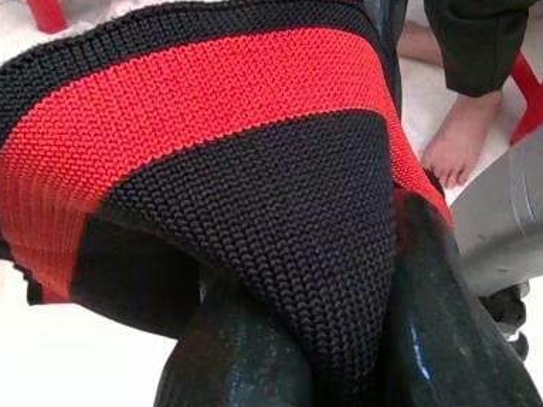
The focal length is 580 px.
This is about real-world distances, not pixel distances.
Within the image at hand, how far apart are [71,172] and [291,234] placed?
0.089ft

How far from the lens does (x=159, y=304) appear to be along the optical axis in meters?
0.100

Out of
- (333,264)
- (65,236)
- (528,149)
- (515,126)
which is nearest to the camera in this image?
(333,264)

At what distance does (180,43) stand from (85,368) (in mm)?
903

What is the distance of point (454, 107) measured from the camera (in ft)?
3.160

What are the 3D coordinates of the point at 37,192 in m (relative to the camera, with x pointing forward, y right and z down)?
(0.074, -0.030, -0.001)

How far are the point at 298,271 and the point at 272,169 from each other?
0.040 ft

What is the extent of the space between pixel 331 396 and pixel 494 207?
340 mm

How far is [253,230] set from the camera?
0.062m

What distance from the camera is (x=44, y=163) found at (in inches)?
2.74

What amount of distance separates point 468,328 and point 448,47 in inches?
31.44

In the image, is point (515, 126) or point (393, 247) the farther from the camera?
point (515, 126)

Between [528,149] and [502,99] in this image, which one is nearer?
[528,149]

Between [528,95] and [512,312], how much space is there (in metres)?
0.571

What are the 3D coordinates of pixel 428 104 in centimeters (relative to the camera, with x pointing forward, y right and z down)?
(107.0, 29.4, -18.5)

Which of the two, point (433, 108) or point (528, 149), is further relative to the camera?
point (433, 108)

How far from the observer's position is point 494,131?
3.292 ft

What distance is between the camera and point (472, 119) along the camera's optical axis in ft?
3.072

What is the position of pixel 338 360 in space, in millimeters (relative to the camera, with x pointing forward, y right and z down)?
(61, 7, 17)

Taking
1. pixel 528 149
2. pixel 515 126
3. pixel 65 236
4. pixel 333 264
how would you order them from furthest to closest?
pixel 515 126 → pixel 528 149 → pixel 65 236 → pixel 333 264

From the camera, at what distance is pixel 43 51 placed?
0.070 meters

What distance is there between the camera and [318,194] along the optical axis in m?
0.065

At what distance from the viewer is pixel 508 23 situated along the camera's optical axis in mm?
731
